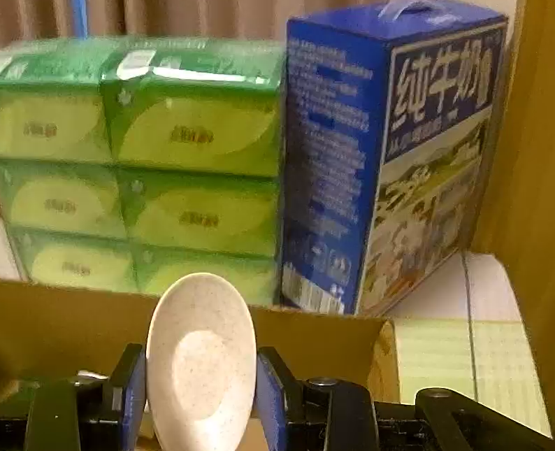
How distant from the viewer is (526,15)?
450 millimetres

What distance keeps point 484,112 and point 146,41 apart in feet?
1.100

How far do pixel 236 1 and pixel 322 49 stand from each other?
105.8 cm

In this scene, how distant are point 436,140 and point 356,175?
0.097m

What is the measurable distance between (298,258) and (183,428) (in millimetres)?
369

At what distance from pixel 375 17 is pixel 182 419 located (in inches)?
13.75

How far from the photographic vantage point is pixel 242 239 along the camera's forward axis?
0.450 m

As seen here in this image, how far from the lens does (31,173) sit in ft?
1.419

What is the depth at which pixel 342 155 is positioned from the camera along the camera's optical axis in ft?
1.296

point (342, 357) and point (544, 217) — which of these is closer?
point (342, 357)

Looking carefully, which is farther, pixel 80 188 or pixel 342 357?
pixel 80 188

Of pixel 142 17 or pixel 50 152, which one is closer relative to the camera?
pixel 50 152

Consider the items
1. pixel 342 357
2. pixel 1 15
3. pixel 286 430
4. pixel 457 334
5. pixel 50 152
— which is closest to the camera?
pixel 286 430

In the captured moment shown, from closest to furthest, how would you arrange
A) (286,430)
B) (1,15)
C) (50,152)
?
1. (286,430)
2. (50,152)
3. (1,15)

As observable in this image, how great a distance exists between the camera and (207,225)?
444 mm

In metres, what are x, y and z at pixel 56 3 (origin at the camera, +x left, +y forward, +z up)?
(0.597, 1.260, 0.627)

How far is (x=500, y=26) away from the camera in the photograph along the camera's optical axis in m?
0.447

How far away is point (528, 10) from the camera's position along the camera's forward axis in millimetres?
447

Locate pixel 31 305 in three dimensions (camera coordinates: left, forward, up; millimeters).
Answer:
(185, 360, -61)

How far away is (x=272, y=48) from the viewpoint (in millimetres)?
396

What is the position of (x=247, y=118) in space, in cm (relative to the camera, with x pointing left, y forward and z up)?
(2.1, 37.9, 7.9)

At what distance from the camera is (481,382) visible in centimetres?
45.3

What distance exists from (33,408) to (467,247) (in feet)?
1.983
